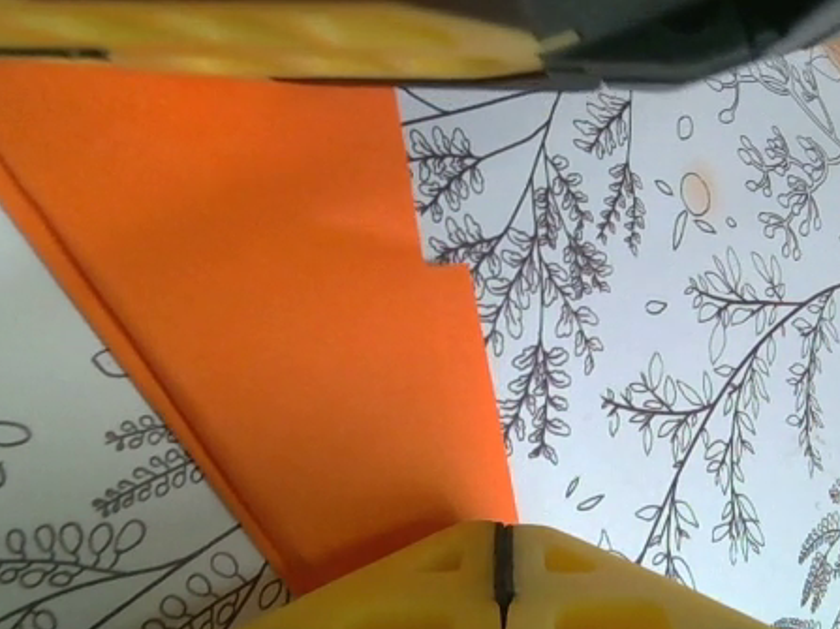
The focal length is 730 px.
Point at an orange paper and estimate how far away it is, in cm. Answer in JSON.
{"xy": [224, 222], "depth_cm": 8.6}
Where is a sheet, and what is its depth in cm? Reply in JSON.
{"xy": [778, 288], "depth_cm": 15.7}
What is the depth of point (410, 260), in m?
0.101
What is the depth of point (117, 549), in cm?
7.4
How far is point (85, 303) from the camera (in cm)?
7.7
